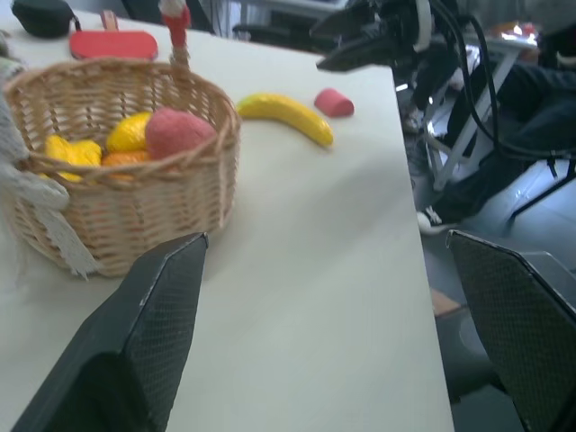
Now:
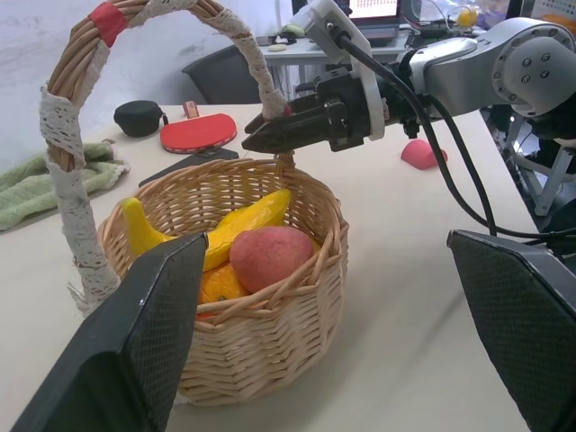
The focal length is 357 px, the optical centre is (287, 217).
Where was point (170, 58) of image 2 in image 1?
out of view
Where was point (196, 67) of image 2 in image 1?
out of view
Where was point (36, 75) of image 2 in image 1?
out of view
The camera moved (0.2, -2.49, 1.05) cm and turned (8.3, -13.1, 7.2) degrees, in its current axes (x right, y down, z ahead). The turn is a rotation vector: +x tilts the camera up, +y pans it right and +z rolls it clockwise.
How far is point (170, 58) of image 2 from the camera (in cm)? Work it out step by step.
In image 1: out of view, so can't triangulate
Depth ~ 93.1 cm
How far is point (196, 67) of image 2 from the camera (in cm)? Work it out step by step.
In image 1: out of view, so can't triangulate
Depth ~ 99.1 cm
